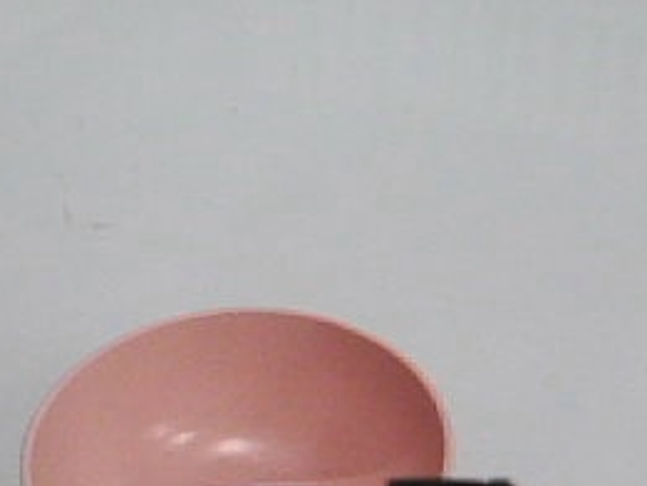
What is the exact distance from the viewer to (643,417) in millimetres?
479

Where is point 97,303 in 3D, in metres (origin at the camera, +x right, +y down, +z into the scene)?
(-0.100, 0.027, 0.539)

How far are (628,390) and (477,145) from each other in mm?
205

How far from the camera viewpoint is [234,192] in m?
0.62

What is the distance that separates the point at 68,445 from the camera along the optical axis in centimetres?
39.3

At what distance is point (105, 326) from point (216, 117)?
194 mm

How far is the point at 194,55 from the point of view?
75.5 cm

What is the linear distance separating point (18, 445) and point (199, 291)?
0.12 m

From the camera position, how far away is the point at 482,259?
1.871 feet

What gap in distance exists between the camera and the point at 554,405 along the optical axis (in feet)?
1.59

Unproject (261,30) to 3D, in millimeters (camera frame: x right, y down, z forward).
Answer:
(-40, -137, 787)

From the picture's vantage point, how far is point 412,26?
31.33 inches

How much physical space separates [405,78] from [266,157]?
125 mm

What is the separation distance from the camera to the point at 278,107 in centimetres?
69.8

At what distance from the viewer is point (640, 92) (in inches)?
28.14

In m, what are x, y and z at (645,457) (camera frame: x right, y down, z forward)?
(0.121, 0.081, 0.460)
